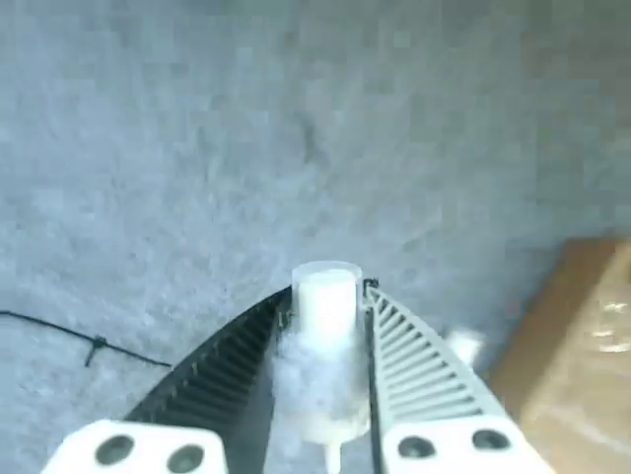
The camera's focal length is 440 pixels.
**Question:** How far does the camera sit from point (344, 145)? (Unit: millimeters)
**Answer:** around 213 mm

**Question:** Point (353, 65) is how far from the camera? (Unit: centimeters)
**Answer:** around 21.0 cm

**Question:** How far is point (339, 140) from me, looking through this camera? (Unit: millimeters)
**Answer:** around 213 mm

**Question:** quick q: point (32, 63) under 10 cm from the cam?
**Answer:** no

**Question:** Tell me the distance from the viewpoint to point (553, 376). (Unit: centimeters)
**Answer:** around 18.6 cm

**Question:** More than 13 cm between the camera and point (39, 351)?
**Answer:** yes

